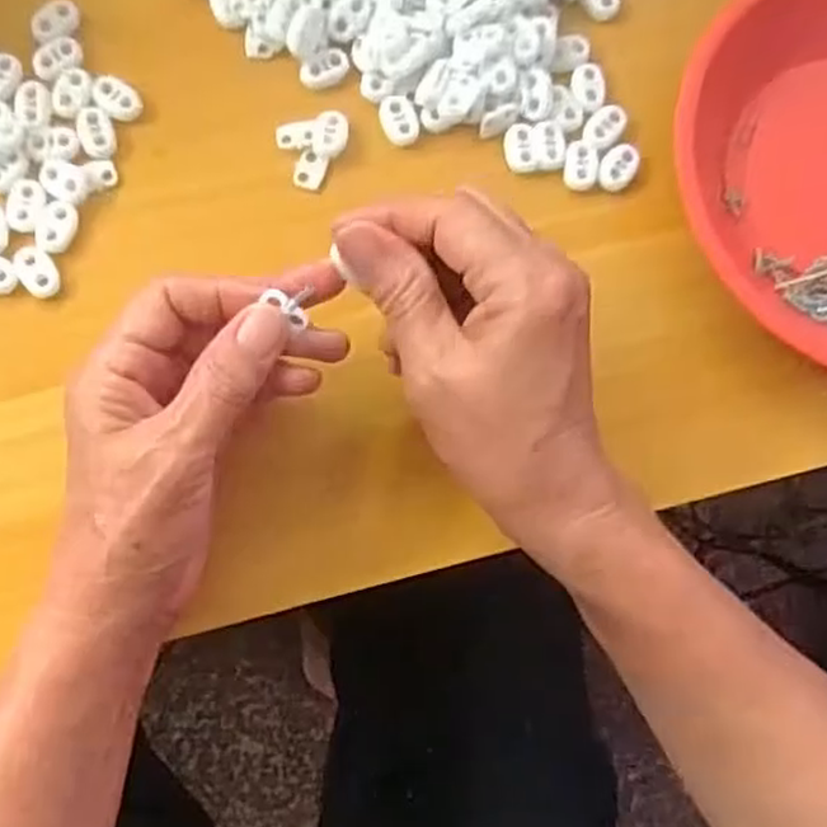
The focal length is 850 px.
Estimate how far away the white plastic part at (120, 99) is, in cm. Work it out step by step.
Opposite edges: (95, 78), (139, 118)
Real size ≈ 2.6 cm
Apparent size = √((139 - 95)² + (118 - 78)²) = 59 px
Depth = focal length · real size / apparent size = 850 · 2.6 / 59 = 37.5 cm
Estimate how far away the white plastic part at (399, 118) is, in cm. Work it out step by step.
Opposite edges: (399, 95), (399, 147)
Real size ≈ 2.3 cm
Apparent size = 147 - 95 = 52 px
Depth = focal length · real size / apparent size = 850 · 2.3 / 52 = 37.6 cm
